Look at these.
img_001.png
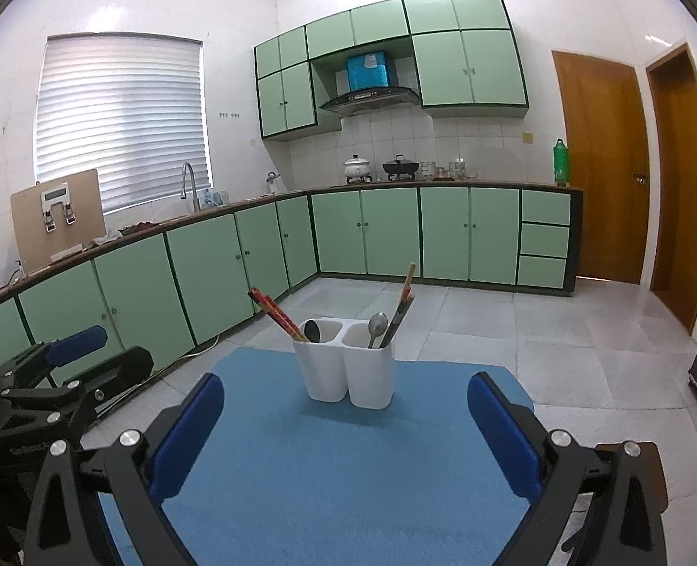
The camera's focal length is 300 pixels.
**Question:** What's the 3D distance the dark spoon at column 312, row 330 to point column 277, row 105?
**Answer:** 259 centimetres

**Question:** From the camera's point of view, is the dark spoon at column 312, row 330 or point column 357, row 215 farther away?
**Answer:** point column 357, row 215

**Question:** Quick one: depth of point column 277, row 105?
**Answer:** 233 centimetres

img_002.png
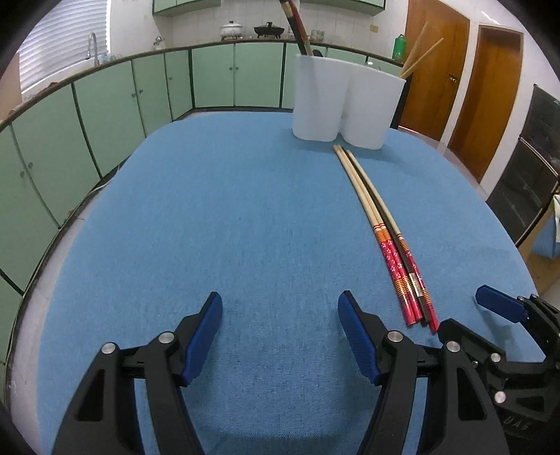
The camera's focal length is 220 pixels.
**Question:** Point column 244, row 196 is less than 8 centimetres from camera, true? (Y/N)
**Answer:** N

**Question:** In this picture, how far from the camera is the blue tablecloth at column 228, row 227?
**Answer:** 16 centimetres

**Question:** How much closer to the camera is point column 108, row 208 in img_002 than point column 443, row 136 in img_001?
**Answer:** 206 centimetres

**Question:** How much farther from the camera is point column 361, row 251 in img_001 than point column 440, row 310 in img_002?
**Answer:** 228 centimetres

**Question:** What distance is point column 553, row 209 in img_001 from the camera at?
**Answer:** 159 centimetres

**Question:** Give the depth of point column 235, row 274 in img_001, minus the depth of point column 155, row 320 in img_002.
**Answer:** 165 centimetres

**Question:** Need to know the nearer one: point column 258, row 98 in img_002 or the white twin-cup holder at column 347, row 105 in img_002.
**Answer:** the white twin-cup holder at column 347, row 105 in img_002

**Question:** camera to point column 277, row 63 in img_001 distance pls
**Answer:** 216 centimetres

